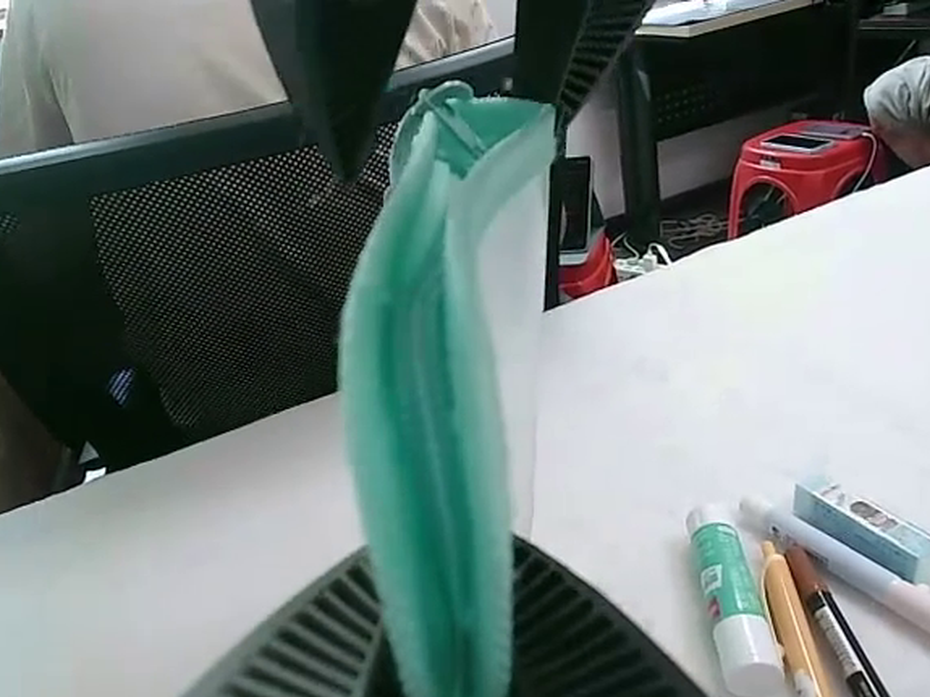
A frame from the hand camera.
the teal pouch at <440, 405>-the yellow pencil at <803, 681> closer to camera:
the teal pouch
